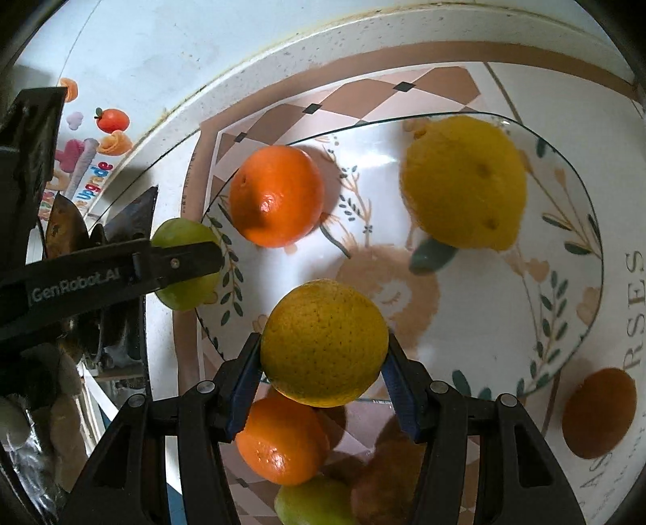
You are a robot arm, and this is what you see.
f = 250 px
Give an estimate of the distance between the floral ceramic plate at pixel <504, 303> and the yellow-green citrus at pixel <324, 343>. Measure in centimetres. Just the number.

10.0

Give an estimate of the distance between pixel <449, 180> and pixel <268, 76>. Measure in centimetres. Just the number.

23.2

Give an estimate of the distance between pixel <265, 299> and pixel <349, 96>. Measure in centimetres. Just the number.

17.8

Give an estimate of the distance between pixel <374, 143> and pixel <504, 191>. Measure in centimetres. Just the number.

9.0

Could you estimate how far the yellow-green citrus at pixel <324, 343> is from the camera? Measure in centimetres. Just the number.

8.7

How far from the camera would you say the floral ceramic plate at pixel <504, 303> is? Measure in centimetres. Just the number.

10.7

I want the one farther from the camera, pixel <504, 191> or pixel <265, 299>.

pixel <265, 299>

